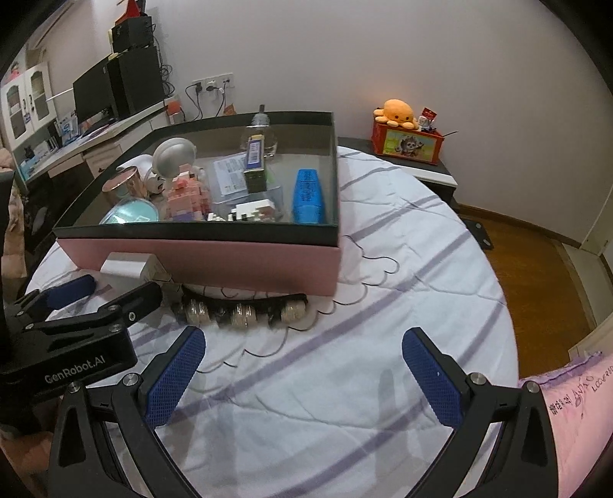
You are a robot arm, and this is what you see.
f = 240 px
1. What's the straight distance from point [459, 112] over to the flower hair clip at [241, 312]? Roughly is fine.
1439 mm.
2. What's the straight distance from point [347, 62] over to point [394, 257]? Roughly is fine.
1169 mm.
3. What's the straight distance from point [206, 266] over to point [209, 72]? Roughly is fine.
1331 mm.
